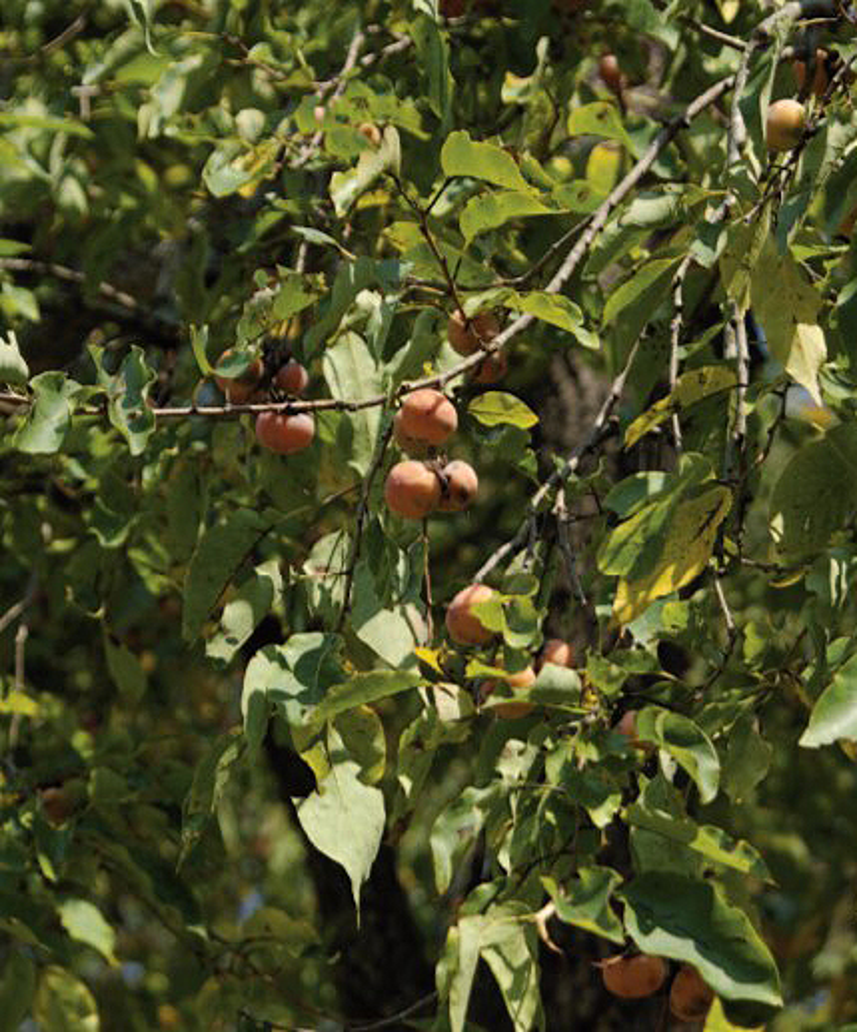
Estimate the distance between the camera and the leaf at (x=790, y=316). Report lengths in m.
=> The leaf at (x=790, y=316) sits about 1.44 m away.
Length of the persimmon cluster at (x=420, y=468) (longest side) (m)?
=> 0.07 m end to end.
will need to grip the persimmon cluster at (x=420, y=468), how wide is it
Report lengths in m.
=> I'd say 0.04 m.
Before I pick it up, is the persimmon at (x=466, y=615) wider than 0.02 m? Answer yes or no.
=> yes
